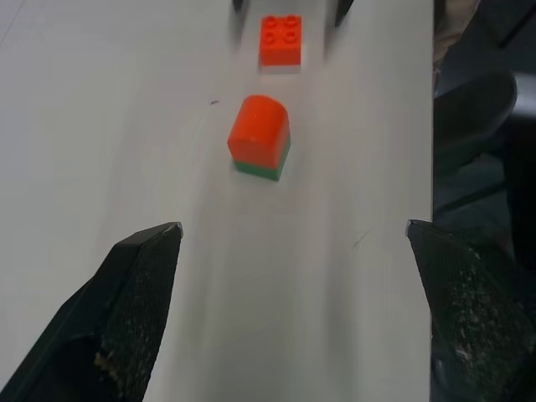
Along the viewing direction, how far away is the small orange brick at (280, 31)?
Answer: 26 cm
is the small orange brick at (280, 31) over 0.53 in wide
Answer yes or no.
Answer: yes
